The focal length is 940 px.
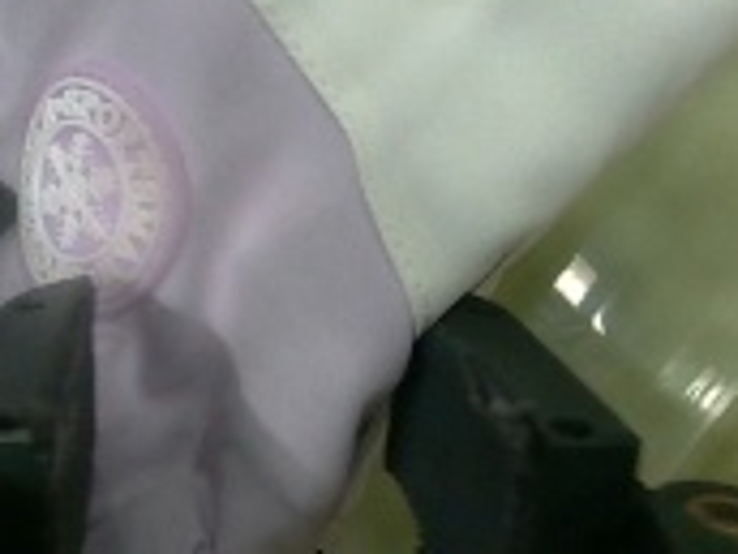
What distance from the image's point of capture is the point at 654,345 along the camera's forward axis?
170 mm

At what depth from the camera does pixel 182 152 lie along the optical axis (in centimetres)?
9.1

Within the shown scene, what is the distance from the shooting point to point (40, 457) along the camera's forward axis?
65 millimetres

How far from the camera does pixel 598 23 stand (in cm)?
8.8

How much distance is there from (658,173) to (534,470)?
11.7 centimetres

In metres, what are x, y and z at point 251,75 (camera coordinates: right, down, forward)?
(-0.011, -0.019, 0.089)

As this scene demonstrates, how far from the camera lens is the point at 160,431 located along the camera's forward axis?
0.092 meters

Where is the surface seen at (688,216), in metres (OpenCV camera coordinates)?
(0.053, -0.010, 0.177)

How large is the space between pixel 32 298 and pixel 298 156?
0.099ft

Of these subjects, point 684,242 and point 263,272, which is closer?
point 263,272

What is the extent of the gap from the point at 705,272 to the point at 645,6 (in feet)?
0.314

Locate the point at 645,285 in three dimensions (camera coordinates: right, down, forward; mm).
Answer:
(45, 2, 174)

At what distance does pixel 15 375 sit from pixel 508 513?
0.041 meters

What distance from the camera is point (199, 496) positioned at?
0.333 ft

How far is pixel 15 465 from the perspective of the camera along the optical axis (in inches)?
2.55

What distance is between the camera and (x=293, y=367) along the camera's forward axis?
89mm

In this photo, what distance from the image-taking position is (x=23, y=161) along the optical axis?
99 millimetres

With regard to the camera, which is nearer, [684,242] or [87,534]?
[87,534]

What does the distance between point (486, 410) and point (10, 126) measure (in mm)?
68

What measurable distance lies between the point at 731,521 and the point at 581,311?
0.100 meters
